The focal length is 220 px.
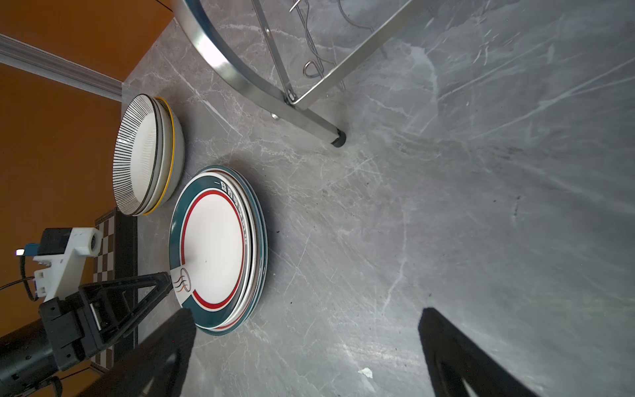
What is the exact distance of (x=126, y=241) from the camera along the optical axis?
48.0 centimetres

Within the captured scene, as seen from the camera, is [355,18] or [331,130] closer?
[331,130]

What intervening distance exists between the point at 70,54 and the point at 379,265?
33.67 inches

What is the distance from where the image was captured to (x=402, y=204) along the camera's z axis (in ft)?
0.63

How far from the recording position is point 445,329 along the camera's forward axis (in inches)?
3.08

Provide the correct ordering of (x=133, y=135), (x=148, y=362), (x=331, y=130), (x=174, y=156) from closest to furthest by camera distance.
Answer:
(x=148, y=362) → (x=331, y=130) → (x=174, y=156) → (x=133, y=135)

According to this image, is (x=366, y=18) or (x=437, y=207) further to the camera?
(x=366, y=18)

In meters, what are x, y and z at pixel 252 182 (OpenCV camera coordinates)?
(-0.079, -0.015, 0.299)

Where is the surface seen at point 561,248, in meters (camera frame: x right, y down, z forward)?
(0.155, 0.031, 0.137)

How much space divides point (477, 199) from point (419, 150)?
0.06 m

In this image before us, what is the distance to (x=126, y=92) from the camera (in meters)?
0.61

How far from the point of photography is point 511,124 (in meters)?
0.15

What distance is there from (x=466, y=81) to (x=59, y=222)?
81.8 cm

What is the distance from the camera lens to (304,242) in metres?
0.24

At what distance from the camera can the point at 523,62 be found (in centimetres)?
15.4

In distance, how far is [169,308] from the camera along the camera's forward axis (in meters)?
0.40

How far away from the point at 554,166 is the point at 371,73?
15.4 cm

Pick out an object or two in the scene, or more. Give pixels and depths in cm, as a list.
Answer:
- grey marble table (446,206): 17.3 cm
